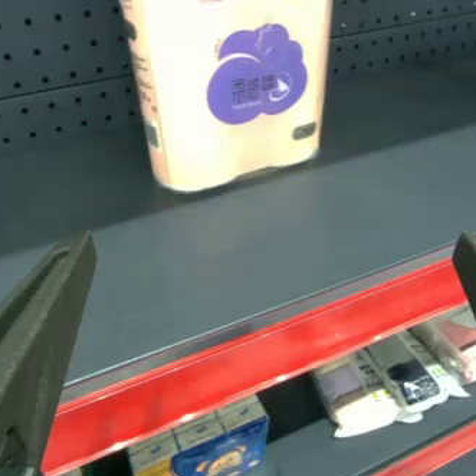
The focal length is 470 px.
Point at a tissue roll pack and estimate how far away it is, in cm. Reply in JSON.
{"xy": [229, 55], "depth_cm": 34.0}
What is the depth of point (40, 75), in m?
0.43
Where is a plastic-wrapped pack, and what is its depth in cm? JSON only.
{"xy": [365, 409], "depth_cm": 66.3}
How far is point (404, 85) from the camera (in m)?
0.55
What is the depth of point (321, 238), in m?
0.35
